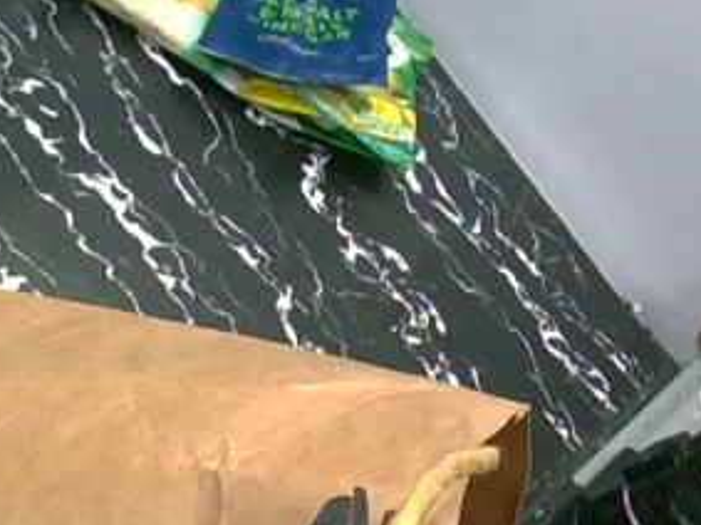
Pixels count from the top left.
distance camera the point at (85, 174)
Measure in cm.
61.1 centimetres
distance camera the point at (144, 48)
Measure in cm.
70.5 centimetres
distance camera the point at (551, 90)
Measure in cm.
89.2 centimetres
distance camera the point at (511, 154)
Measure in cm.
89.2 centimetres
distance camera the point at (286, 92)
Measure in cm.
71.8 centimetres
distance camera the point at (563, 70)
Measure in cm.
88.0 centimetres
